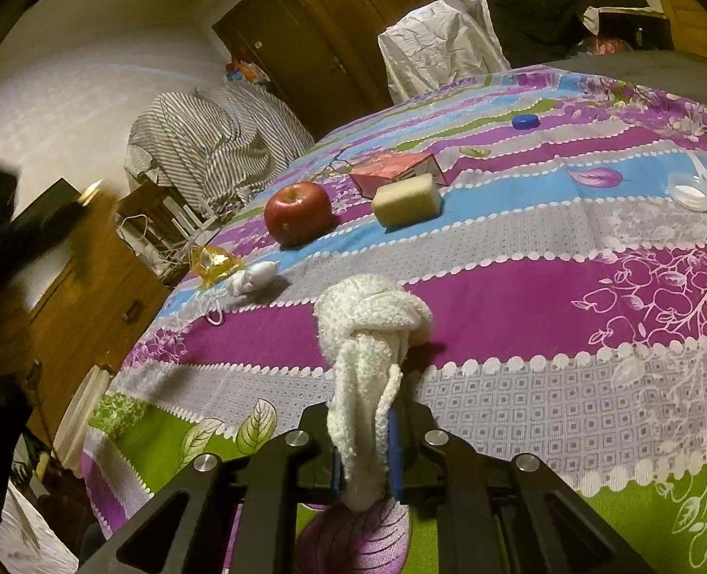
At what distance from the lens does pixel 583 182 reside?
0.157 metres

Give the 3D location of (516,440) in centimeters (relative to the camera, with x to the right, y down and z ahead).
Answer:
(5.1, 4.8, 7.5)

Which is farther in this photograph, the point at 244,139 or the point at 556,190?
the point at 244,139

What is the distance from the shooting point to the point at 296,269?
25.9 centimetres

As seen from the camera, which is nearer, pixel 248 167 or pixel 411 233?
pixel 411 233

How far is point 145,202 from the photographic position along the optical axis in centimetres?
130.7

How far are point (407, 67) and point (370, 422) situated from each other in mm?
1607

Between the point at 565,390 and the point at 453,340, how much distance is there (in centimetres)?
5.3

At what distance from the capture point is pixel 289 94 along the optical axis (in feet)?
7.405

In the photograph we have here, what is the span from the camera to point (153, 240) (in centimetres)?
128.3

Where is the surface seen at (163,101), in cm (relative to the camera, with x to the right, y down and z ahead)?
(-106.0, -104.0, 118.0)

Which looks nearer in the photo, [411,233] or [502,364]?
[502,364]

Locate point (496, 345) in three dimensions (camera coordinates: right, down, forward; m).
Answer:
(0.056, 0.023, 0.107)

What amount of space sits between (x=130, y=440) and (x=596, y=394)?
0.332 m

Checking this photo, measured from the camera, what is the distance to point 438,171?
0.863 ft

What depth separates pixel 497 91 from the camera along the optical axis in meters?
0.517

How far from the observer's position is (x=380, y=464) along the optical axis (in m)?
0.083

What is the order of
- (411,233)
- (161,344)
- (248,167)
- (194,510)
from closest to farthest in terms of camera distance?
(194,510), (411,233), (161,344), (248,167)

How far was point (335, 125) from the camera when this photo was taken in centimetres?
238.0

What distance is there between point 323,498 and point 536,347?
0.090m

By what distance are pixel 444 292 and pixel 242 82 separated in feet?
8.644

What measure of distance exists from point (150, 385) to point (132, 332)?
0.846 m

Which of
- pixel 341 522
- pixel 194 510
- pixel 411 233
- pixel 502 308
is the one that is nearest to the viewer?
pixel 194 510
